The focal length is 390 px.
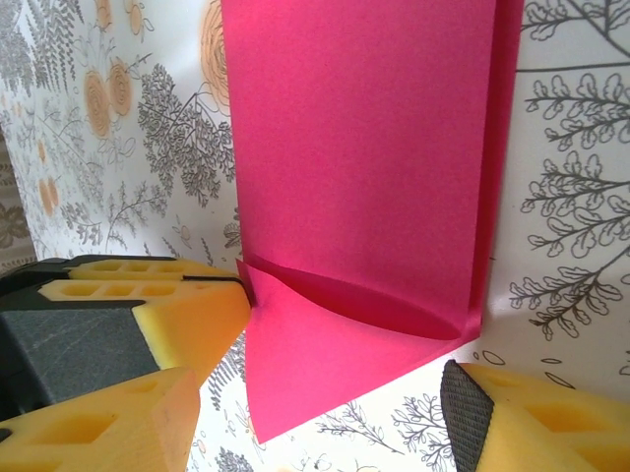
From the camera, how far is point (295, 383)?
143 mm

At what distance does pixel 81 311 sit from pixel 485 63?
0.118 metres

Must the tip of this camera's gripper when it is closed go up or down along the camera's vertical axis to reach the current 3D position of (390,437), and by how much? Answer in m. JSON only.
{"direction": "down", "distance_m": 0.029}

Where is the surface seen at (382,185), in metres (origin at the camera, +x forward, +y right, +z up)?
(0.098, 0.016, 0.013)

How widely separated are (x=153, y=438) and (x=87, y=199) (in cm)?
27.5

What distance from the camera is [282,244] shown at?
0.132m

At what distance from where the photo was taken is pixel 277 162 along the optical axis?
0.411 ft

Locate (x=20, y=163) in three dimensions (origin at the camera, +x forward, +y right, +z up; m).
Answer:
(0.446, -0.350, 0.085)

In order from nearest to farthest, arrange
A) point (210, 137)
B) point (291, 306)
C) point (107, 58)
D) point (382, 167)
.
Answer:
point (382, 167) → point (291, 306) → point (210, 137) → point (107, 58)

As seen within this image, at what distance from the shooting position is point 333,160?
108 millimetres

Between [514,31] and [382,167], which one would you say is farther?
[382,167]

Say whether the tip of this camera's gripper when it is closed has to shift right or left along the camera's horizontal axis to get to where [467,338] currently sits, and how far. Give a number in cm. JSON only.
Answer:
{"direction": "right", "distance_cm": 3.5}

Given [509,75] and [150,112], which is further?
[150,112]

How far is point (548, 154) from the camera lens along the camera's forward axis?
0.075 metres

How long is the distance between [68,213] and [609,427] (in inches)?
15.49

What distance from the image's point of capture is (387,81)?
92 millimetres

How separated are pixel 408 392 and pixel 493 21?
0.098m

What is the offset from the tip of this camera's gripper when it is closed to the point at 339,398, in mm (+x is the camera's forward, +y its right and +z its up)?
(37, 6, -20)

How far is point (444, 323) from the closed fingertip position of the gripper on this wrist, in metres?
0.033

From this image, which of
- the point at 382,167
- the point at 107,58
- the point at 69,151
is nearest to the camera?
the point at 382,167

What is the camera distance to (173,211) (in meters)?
0.194

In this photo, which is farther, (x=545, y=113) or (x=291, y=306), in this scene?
(x=291, y=306)

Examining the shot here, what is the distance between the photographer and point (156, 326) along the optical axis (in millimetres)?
111

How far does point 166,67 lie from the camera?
168 mm

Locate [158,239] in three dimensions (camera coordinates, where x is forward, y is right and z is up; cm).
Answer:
(21.4, -8.9, -0.2)

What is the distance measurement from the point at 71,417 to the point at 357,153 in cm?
8.4

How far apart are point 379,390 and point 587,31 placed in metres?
0.106
